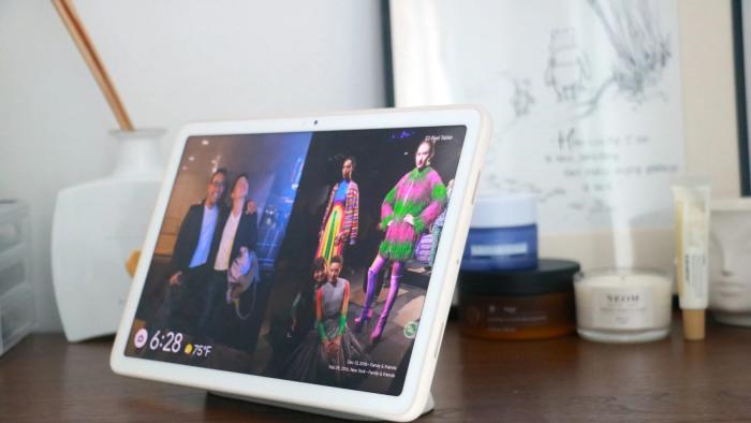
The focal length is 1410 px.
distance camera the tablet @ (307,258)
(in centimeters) 94.8cm.
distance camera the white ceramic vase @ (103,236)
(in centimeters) 119.0cm.
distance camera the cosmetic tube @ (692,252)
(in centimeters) 108.4cm.
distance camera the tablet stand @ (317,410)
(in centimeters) 91.9cm.
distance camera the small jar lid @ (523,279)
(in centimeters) 109.9cm.
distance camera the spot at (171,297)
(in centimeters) 100.0cm.
